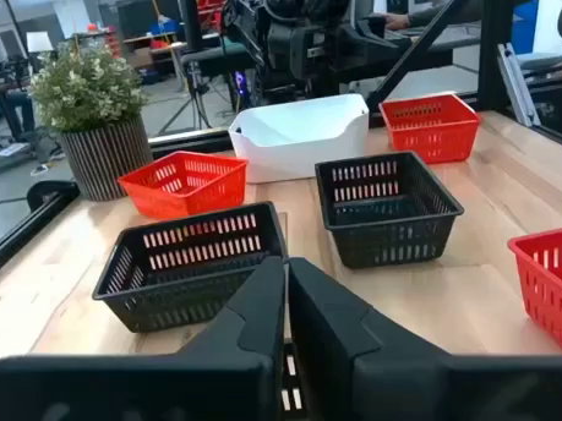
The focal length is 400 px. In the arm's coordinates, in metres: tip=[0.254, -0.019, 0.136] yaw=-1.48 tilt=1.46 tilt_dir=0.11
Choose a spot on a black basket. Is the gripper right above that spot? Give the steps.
Black basket: at (402, 229)
Spot straight below the gripper: below the image
Error right in the image ≈ 0.103 m
Error up in the image ≈ 0.221 m
Image right, in the arm's axes = (cos(yaw), sin(yaw)) = (cos(-1.48), sin(-1.48)) = (0.091, -0.996)
Image up, in the arm's axes = (-sin(yaw), cos(yaw)) = (0.996, 0.091)
Move = error right · image right + error up · image up = 0.103 · (0.091, -0.996) + 0.221 · (0.996, 0.091) = (0.229, -0.082) m
New position = tip + move = (0.254, -0.019) + (0.229, -0.082) = (0.483, -0.101) m
Distance to move = √(0.229² + (-0.082)²) = 0.243 m
Lined up (within 0.02 m)? 0.243 ≥ 0.02, so no
